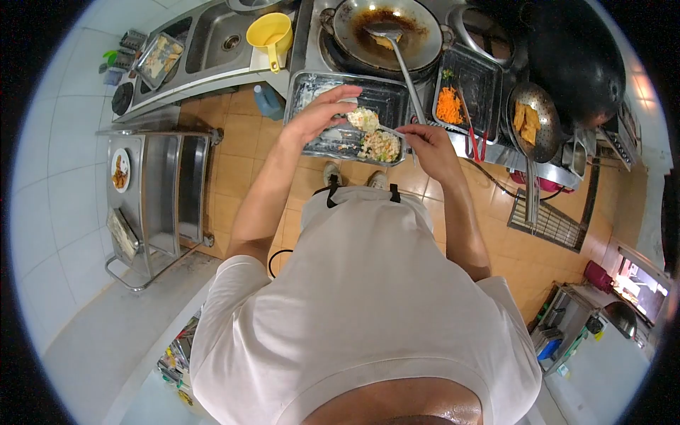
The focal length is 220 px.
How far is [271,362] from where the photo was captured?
14.5cm

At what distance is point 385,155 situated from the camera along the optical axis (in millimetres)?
585

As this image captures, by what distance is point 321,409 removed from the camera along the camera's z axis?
0.12 meters

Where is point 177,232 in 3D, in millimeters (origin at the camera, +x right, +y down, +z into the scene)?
(-1017, 68, 1036)

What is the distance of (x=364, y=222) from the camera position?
32.6 cm

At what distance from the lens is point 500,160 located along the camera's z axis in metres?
0.61

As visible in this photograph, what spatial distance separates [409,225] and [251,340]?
11.62 inches

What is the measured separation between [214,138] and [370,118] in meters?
1.32

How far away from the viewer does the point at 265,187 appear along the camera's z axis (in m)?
0.36

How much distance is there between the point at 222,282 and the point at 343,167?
4.073 ft

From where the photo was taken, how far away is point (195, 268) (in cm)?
140.2

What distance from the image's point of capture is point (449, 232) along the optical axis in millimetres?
378

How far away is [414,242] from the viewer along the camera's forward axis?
0.31m

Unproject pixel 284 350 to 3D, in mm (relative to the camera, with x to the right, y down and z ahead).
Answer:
(-50, 108, 154)

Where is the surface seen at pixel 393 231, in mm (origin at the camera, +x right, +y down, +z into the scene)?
(72, 14, 316)

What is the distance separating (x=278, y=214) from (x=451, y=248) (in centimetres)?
33.9

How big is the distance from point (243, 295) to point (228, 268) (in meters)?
0.07
